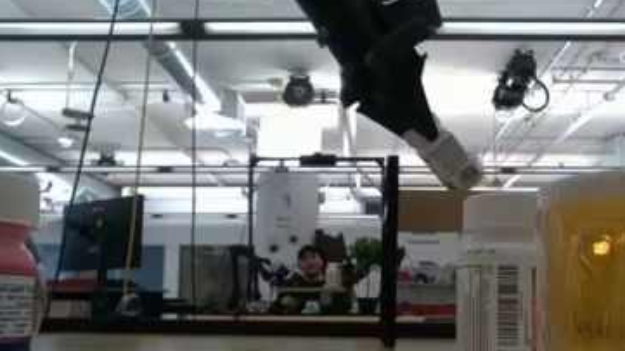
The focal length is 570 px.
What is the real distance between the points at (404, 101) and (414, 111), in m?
0.014
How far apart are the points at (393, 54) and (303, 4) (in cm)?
12.8
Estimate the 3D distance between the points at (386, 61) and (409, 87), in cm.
6.9
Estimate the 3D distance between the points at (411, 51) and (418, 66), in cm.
4.8
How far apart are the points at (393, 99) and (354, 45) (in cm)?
6.5
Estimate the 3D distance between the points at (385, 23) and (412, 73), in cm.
5.6
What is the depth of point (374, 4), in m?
0.533
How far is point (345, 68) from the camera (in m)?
0.549
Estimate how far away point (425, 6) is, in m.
0.540
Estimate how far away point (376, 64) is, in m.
0.469
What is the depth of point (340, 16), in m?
0.524
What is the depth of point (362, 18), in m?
0.526
